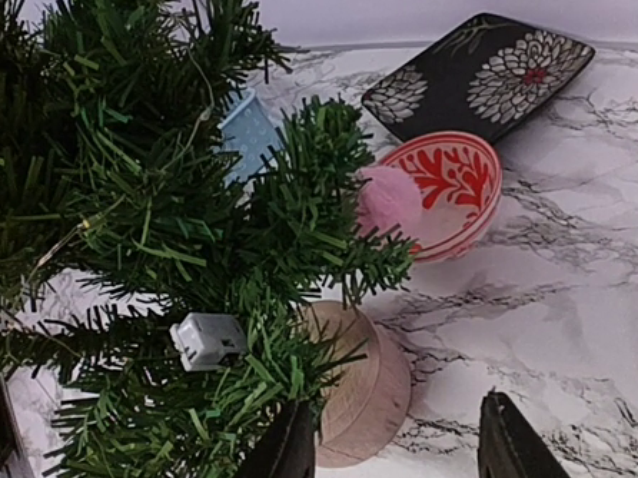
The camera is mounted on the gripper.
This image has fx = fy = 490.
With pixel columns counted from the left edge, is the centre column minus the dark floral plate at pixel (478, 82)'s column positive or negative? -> negative
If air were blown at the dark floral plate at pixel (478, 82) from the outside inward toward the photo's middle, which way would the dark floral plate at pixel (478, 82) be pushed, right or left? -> left
